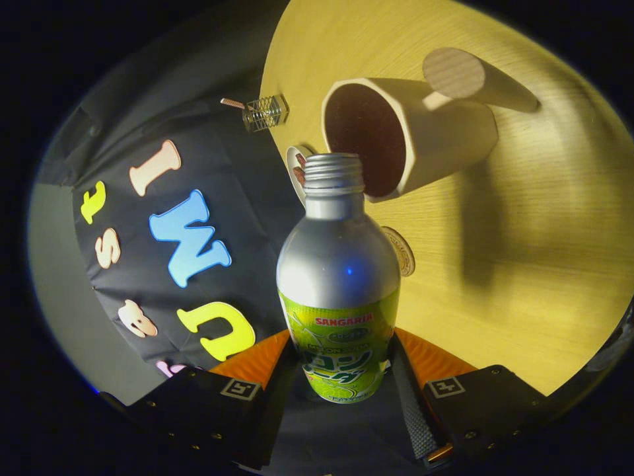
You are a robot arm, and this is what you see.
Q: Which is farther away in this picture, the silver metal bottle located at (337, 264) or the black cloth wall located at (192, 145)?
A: black cloth wall
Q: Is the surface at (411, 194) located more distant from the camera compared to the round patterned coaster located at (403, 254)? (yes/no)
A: No
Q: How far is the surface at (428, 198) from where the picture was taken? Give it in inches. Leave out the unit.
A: 8.0
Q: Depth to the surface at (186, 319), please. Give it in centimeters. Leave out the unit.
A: 68.2
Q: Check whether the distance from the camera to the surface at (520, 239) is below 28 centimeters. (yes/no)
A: Yes
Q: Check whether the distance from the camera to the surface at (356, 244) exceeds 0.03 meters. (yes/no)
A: Yes
